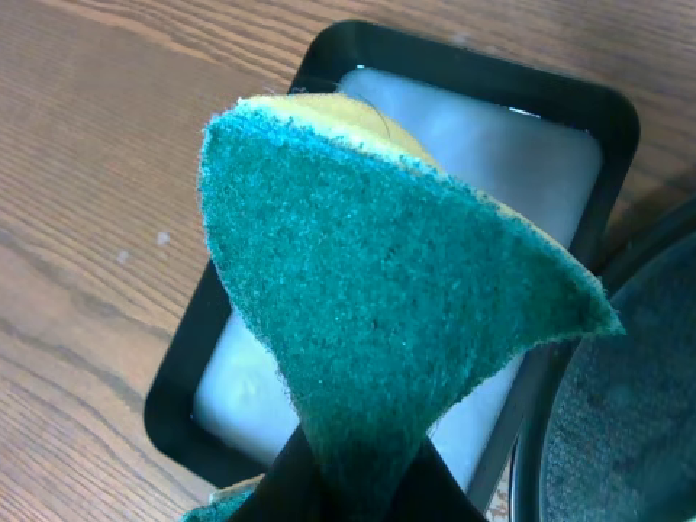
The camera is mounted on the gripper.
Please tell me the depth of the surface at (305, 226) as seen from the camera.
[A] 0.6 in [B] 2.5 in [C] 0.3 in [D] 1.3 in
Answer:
[B] 2.5 in
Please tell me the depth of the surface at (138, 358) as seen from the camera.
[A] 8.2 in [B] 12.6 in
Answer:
[B] 12.6 in
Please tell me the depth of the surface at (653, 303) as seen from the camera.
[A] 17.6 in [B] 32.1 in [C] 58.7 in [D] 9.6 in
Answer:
[D] 9.6 in
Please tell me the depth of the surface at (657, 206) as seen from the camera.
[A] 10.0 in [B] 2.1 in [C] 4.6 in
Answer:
[A] 10.0 in
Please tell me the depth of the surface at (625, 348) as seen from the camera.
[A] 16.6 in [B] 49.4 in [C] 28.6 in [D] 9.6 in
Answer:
[D] 9.6 in
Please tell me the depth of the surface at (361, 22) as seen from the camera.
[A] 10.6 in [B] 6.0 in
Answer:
[A] 10.6 in
